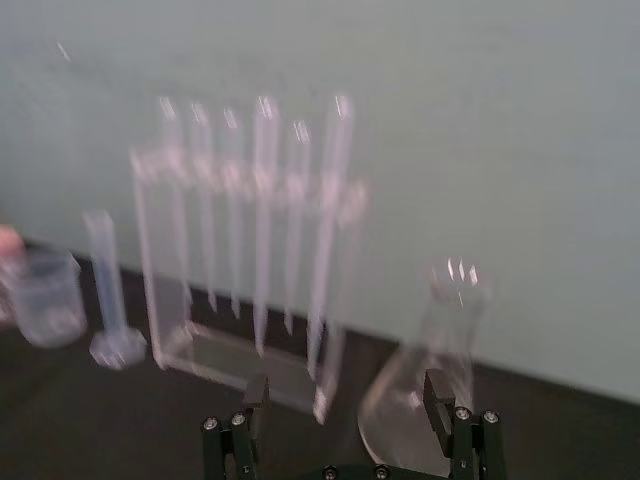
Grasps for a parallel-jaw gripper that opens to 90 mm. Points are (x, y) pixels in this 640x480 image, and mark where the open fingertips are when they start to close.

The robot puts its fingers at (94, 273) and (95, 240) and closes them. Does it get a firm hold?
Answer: Yes

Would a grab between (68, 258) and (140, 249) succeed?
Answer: No

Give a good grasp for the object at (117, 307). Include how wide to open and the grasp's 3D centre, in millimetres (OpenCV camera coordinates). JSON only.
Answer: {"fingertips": [[89, 252], [121, 257]], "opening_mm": 27, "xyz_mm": [-175, 7, 314]}

